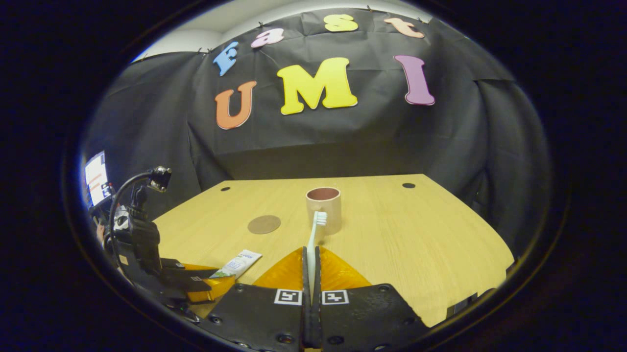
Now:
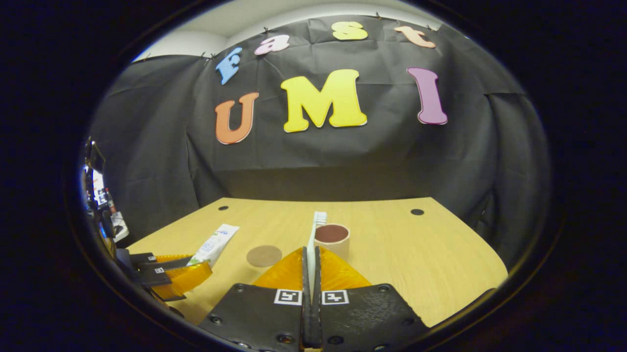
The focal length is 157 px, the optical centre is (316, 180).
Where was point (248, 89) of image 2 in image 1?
[246, 79]
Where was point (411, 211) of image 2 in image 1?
[403, 184]
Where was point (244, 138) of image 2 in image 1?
[244, 122]
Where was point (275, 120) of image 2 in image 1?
[272, 104]
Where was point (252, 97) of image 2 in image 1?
[250, 85]
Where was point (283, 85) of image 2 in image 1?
[279, 73]
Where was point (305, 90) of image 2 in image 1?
[299, 77]
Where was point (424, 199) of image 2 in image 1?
[416, 176]
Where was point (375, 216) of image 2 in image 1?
[367, 188]
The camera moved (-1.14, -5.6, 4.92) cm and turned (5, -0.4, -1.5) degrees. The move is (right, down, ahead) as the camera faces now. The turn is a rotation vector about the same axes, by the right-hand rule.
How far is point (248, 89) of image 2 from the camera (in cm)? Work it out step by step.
Match in image 1: (246, 79)
Lens distortion: too large to triangulate
Estimated depth ≈ 66.1 cm
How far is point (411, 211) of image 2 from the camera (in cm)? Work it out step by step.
Match in image 1: (403, 184)
Lens distortion: too large to triangulate
Estimated depth ≈ 48.7 cm
